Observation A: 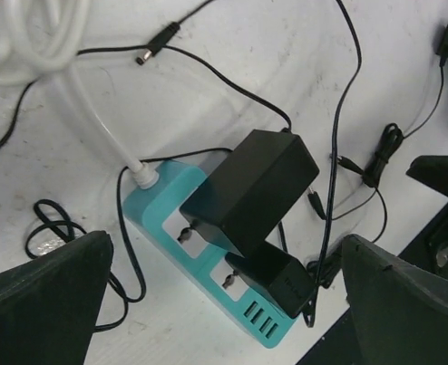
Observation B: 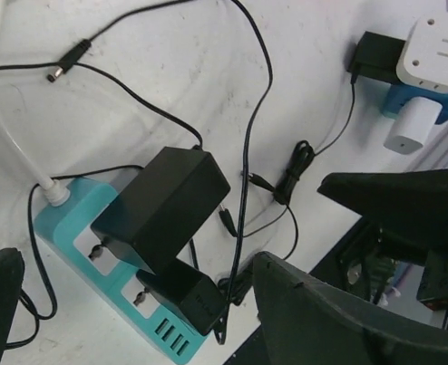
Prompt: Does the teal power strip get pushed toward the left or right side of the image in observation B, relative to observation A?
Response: Left.

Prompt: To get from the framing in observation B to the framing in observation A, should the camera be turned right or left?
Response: Left.

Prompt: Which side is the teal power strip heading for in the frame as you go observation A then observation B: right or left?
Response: Left.

